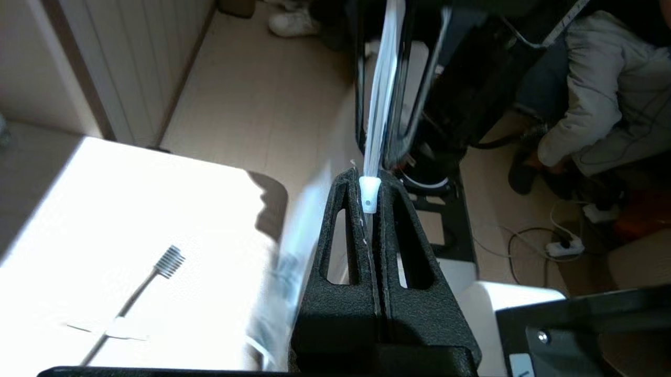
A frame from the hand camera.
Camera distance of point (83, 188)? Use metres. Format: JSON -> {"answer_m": 0.305}
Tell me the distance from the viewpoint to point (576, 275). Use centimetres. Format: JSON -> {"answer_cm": 131.2}
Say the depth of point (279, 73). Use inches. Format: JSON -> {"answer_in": 60.4}
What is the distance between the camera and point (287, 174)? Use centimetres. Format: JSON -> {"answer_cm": 125.1}
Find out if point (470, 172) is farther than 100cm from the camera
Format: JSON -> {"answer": true}
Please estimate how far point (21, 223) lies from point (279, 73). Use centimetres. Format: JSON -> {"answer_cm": 138.0}
